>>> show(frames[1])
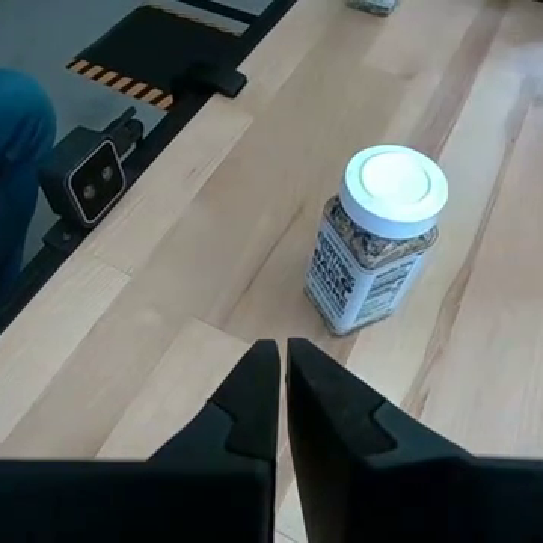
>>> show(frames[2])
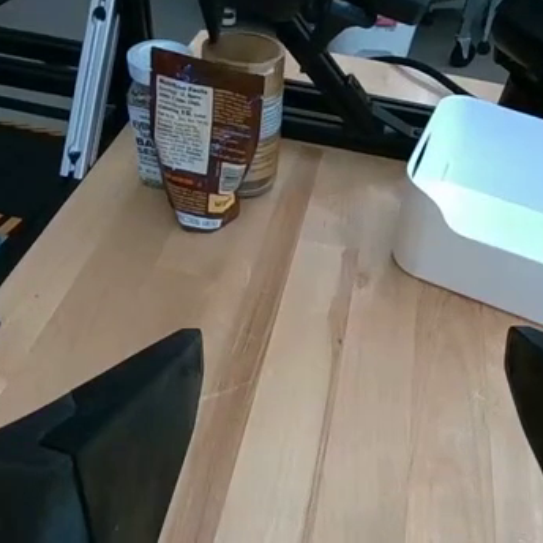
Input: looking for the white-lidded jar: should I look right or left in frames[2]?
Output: left
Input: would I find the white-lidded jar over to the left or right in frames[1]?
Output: right
